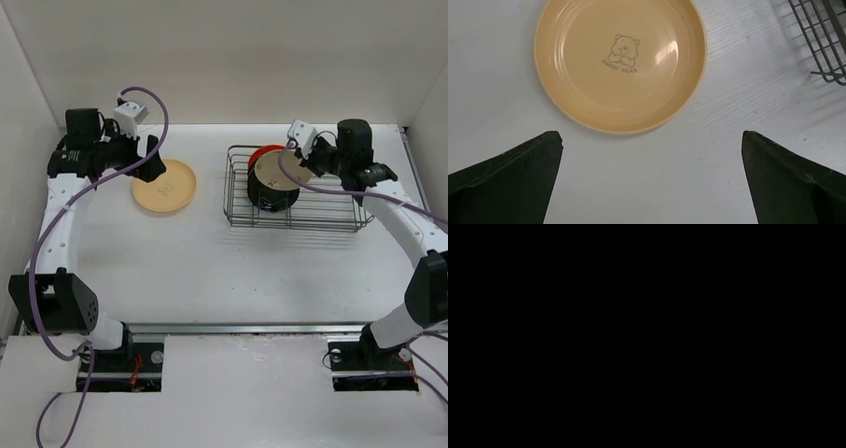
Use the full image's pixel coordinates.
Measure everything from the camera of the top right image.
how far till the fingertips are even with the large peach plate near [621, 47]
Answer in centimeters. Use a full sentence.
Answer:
Ignoring sideways offset, the large peach plate near [621, 47] is ahead of the fingertips along the gripper's pointing direction by 21.4 cm.
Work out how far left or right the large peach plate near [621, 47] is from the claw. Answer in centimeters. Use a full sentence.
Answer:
The lateral offset of the large peach plate near [621, 47] from the gripper fingertips is 4.3 cm left.
